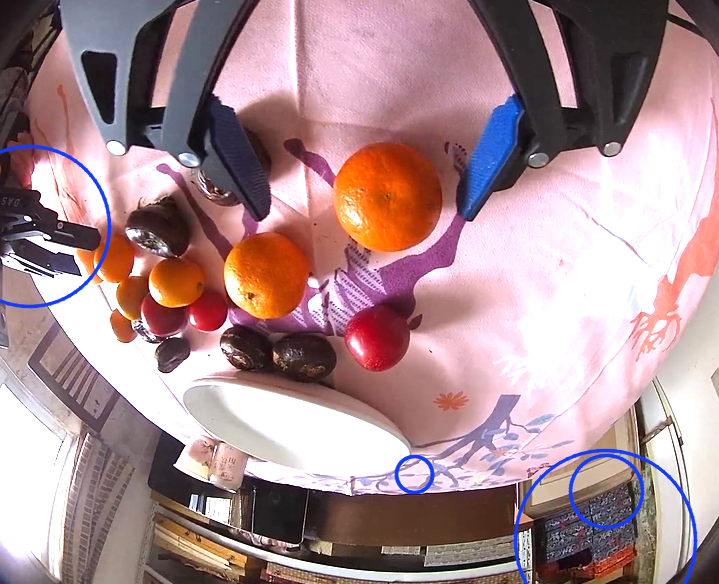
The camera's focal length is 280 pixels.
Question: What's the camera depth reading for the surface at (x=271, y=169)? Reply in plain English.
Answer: 12.8 cm.

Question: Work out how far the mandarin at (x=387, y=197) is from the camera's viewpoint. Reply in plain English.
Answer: Somewhere near 9.7 cm.

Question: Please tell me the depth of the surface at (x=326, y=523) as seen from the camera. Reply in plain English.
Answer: Close to 88.4 cm.

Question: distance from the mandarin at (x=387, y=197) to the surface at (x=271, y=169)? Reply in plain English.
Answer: approx 6.8 cm

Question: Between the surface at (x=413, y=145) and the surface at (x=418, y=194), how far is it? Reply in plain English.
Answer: Around 3.6 cm.

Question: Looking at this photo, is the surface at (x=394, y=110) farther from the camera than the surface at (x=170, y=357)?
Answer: no

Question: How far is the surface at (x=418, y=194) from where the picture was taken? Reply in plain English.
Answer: Its depth is about 9.7 cm.

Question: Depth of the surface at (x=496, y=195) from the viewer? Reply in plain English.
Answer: It's 12.3 cm away.

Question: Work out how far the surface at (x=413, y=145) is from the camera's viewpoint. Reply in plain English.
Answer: Roughly 11.4 cm.

